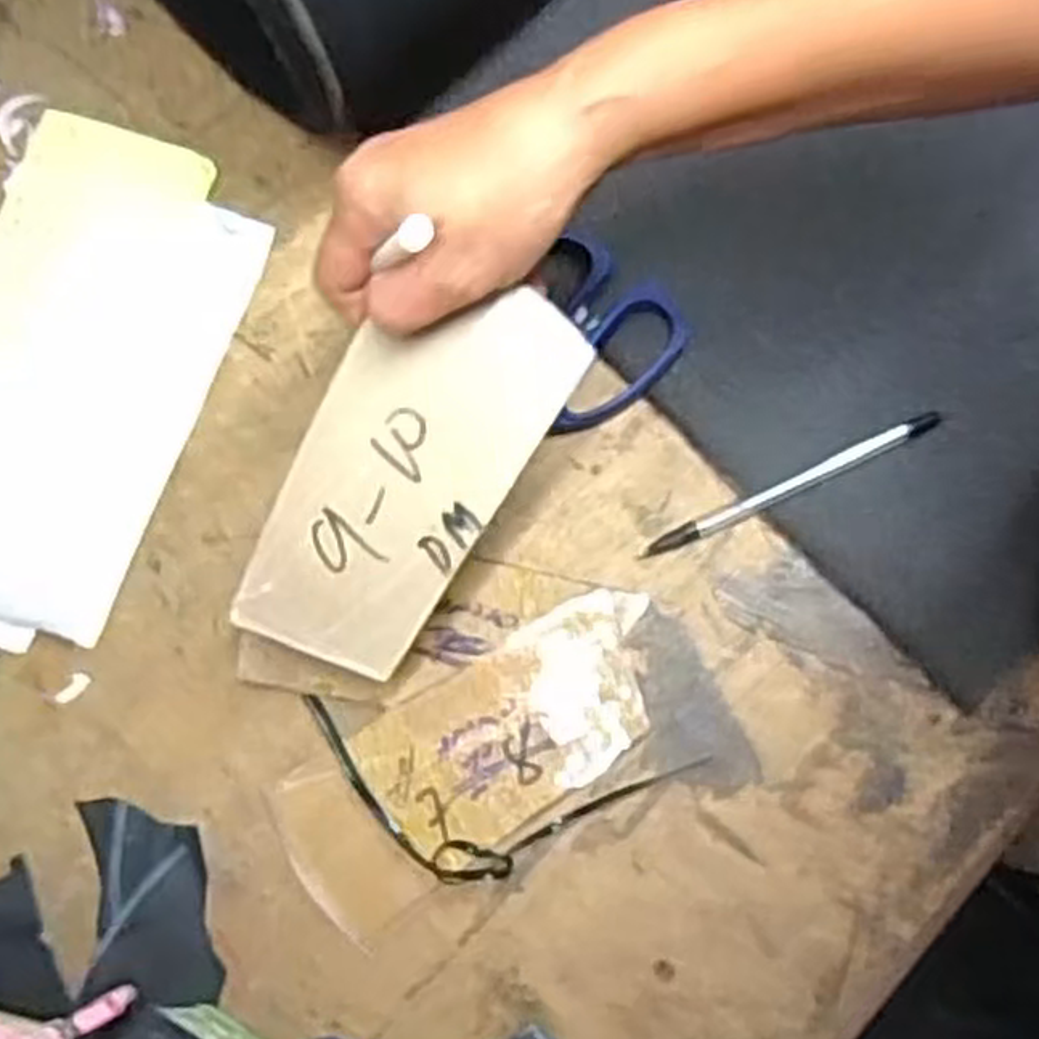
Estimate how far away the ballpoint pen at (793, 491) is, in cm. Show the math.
Opposite edges: (646, 556), (942, 416)
True span parallel to the image plane ≈ 14.2 cm
Apparent span = sqrt((942 - 646)^2 + (556 - 416)^2) = 327 px
Focal length ≈ 1150 px
Depth = focal length * true span / apparent span = 1150 * 14.2 / 327 = 49.9 cm
